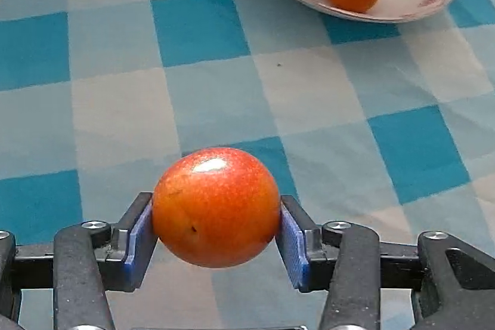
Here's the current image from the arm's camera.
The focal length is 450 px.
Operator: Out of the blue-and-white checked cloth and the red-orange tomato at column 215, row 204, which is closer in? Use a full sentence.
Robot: Of the blue-and-white checked cloth and the red-orange tomato at column 215, row 204, nearest the camera position is the red-orange tomato.
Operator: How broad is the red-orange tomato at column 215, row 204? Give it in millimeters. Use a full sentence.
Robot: The red-orange tomato at column 215, row 204 is approximately 38 millimeters in width.
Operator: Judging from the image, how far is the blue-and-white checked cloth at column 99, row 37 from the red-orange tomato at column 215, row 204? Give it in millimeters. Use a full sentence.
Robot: The blue-and-white checked cloth at column 99, row 37 and the red-orange tomato at column 215, row 204 sit about 185 millimeters from each other.
